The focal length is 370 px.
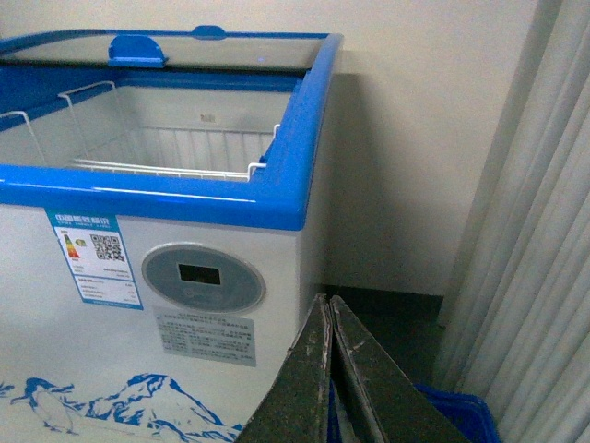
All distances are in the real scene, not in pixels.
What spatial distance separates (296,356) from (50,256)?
35.8 cm

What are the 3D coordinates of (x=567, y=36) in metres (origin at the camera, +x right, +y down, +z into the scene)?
(0.388, -0.270, 0.519)

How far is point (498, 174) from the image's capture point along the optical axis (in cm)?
82.3

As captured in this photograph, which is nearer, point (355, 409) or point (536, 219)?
point (355, 409)

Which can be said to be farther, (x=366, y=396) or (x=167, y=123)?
(x=167, y=123)

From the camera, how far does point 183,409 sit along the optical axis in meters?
0.456

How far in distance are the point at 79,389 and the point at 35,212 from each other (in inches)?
10.84

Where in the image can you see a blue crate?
(456, 415)

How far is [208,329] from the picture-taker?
14.37 inches

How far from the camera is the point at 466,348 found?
88.6cm

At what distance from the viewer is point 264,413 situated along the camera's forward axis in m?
0.061

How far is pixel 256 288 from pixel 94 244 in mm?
152

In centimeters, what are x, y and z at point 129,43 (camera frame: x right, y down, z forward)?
(-23.5, -25.8, 51.6)

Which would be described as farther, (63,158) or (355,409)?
(63,158)

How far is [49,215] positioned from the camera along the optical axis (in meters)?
0.318

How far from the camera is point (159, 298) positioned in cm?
35.3

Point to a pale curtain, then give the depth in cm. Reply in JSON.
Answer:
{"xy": [535, 240], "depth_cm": 57.9}

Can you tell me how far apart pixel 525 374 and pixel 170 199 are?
2.123 ft

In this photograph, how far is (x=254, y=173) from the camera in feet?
1.006
